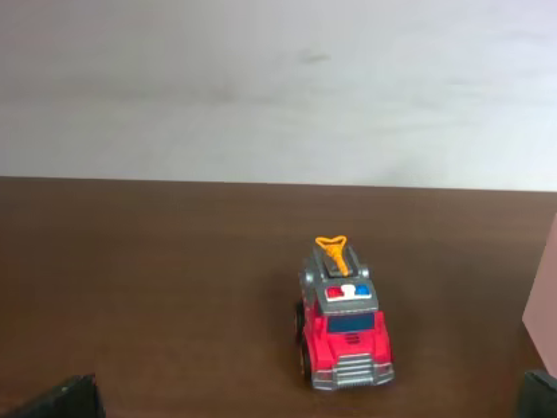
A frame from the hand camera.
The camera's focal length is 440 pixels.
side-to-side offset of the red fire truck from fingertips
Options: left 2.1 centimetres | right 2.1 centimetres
right 2.1 centimetres
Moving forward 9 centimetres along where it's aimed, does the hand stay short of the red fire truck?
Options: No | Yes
Yes
